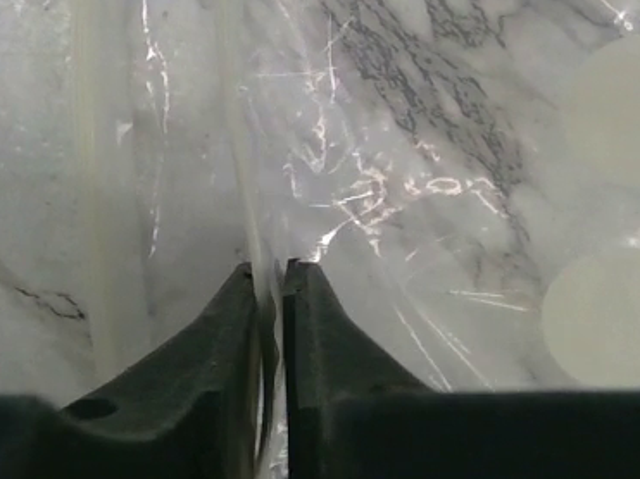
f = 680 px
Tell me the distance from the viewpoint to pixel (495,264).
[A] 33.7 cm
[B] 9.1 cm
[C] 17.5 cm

C

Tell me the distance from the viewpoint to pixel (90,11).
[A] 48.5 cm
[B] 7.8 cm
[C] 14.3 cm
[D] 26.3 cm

C

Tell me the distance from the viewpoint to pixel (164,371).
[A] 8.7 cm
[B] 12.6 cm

A

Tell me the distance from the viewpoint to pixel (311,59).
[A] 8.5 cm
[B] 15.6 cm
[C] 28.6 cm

B

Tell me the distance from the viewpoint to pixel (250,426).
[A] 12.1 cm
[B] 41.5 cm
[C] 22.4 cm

A

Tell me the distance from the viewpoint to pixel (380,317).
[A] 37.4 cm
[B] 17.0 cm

B

